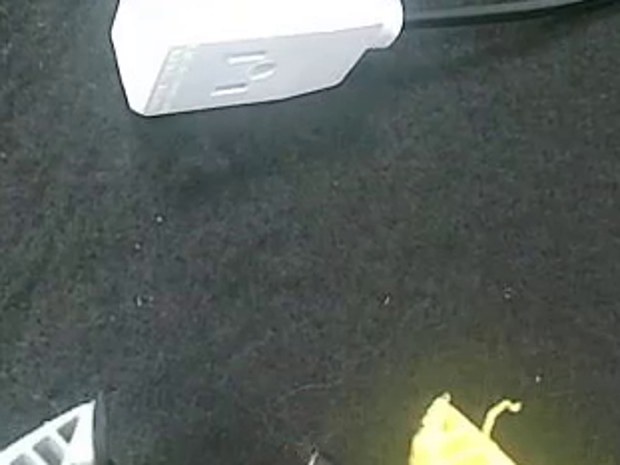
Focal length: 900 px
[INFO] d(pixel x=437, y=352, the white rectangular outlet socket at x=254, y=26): 7.7 cm.
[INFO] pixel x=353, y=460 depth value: 18.1 cm.
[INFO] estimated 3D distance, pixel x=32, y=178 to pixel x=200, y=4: 4.9 cm.
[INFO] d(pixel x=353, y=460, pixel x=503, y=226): 6.5 cm.
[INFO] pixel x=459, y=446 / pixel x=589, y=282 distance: 10.4 cm.
